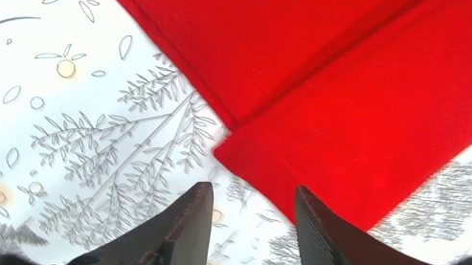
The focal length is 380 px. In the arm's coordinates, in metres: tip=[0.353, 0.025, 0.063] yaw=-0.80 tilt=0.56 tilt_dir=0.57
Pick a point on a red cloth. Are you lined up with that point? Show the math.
Red cloth: at (358, 45)
Where the gripper would land: (240, 152)
Offset right in the image ≈ 0.057 m
Offset up in the image ≈ 0.053 m
Image right, in the arm's axes = (cos(yaw), sin(yaw)) = (cos(-0.80), sin(-0.80)) = (0.697, -0.717)
Image up, in the arm's axes = (-sin(yaw), cos(yaw)) = (0.717, 0.697)
Move = offset right · image right + offset up · image up = 0.057 · (0.697, -0.717) + 0.053 · (0.717, 0.697) = (0.078, -0.004) m
Goal = tip + move = (0.353, 0.025) + (0.078, -0.004) = (0.431, 0.021) m
Length of the move = √(0.078² + (-0.004)²) = 0.078 m
Lined up (within 0.02 m)? 0.078 ≥ 0.02, so no
